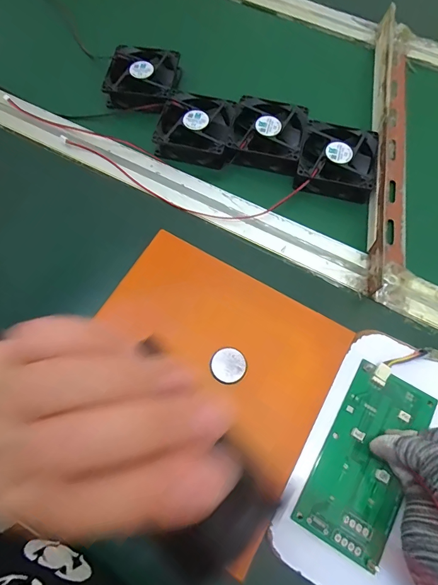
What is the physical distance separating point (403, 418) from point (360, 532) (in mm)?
88

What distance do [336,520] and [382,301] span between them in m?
0.19

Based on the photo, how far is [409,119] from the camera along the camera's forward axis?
1.605 ft

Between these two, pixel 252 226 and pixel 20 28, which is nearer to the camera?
pixel 252 226

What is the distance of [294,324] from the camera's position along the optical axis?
338 mm

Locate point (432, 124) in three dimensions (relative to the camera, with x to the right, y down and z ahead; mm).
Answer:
(284, -225, 490)

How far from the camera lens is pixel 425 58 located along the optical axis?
0.48m

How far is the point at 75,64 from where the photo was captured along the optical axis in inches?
33.27

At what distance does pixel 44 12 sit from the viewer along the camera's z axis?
711mm

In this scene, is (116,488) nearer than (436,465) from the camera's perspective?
Yes

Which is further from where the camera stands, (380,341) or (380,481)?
(380,341)

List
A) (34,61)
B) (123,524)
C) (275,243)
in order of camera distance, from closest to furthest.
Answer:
(123,524)
(275,243)
(34,61)

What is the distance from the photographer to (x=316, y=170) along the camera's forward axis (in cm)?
38.5

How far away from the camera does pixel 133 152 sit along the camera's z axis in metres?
0.41

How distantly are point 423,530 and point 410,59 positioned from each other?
52.3cm

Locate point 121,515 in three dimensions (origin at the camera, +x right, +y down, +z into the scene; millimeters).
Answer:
(-29, 65, 111)

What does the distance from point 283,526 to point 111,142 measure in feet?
1.29

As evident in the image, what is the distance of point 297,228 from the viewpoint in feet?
1.25

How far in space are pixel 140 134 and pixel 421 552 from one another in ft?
1.62

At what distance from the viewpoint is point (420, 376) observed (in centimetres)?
30.8

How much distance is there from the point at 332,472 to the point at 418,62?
0.51 m

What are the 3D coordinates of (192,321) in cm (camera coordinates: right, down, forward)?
(-2.4, 2.6, 33.5)

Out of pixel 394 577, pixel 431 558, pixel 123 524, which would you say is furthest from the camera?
pixel 394 577
